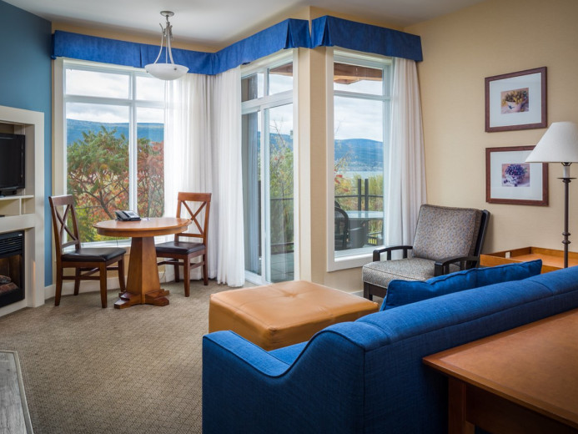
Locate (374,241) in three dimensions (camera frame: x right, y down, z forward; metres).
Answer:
(0.85, 0.25, 4.89)

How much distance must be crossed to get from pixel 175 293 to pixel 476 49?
365cm

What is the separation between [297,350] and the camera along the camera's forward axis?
207 cm

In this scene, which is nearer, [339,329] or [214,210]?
[339,329]

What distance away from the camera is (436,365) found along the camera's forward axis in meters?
1.30

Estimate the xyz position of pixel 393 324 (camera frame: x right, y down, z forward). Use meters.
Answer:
(0.28, 0.29, 1.33)

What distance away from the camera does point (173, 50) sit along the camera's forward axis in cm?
524

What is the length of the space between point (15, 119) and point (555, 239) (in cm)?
447

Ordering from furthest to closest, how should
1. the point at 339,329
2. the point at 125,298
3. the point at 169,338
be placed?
the point at 125,298
the point at 169,338
the point at 339,329

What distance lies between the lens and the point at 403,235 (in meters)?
4.83

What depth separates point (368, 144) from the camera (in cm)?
480

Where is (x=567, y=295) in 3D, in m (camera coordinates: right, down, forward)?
(1.00, 0.28, 1.77)

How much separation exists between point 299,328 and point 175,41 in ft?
13.0

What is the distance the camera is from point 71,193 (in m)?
4.98

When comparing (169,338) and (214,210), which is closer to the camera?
(169,338)

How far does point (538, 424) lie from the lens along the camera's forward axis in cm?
121

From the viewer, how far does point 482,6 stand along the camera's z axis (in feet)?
13.9

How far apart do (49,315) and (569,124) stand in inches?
165

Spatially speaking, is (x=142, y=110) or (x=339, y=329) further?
(x=142, y=110)

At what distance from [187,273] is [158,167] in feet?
4.43

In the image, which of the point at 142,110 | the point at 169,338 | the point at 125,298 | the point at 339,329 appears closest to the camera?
the point at 339,329

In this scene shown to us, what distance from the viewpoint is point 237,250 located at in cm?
521

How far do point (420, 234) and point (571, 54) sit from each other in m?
1.81
